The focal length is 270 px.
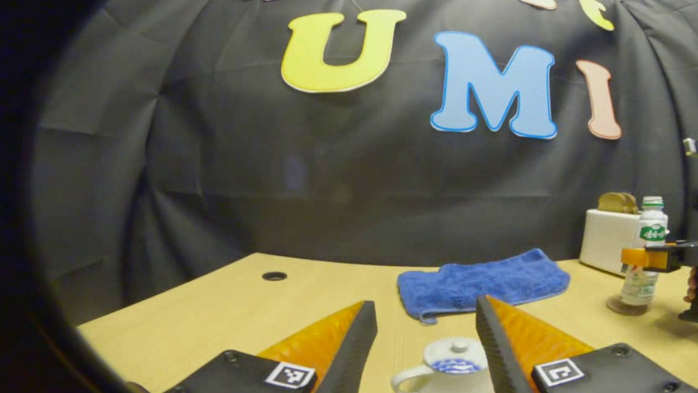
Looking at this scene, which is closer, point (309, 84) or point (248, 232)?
point (309, 84)

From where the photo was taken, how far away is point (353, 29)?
1.960 feet

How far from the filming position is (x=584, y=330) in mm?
227

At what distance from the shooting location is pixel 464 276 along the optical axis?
47.7 centimetres

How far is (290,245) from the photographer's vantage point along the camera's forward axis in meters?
0.699

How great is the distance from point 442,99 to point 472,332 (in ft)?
1.830

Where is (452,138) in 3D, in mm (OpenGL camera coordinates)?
(238, 155, -582)

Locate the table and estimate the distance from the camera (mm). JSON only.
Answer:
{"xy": [222, 314], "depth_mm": 378}

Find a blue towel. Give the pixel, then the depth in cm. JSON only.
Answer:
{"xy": [482, 283], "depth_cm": 42.5}

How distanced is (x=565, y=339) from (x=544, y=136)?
2.205ft

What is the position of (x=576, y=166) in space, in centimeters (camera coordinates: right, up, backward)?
(60.4, 9.2, -52.7)

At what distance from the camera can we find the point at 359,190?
636mm

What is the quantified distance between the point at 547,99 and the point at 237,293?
0.907 m

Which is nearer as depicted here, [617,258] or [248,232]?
[617,258]

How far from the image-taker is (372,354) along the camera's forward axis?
291 mm

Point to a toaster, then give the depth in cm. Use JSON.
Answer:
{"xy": [608, 240], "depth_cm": 38.9}

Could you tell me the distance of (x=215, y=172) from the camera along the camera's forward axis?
2.253ft

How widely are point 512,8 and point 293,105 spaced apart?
73.4cm

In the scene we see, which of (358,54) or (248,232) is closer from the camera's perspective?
(358,54)

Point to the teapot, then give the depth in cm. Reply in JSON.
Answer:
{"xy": [445, 384], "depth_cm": 16.0}

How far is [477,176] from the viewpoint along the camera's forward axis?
583 mm
